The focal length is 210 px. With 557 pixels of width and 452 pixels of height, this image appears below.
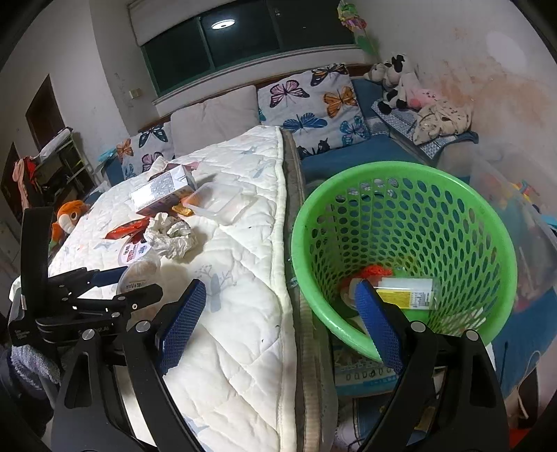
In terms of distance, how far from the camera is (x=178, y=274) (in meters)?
0.229

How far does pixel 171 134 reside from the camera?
3.794 ft

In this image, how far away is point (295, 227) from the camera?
0.743ft

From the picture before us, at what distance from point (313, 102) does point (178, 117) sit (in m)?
0.824

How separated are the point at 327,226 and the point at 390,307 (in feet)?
0.641

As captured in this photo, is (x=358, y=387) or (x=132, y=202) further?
(x=132, y=202)

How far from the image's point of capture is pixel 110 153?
4.327ft

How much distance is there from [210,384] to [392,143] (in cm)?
124.7

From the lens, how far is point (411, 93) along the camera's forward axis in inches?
30.84

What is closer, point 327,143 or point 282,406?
point 282,406

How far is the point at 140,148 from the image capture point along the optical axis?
3.718 feet

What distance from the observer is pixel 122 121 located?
1239mm

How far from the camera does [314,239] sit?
0.244m

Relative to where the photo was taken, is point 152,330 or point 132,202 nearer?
point 152,330

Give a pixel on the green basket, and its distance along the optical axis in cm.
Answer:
[404, 174], 27.0 cm

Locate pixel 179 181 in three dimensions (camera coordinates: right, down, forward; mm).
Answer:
(-158, -68, 306)

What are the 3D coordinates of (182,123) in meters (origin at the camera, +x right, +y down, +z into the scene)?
(-0.597, -0.616, 1.116)

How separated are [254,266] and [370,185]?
0.657ft
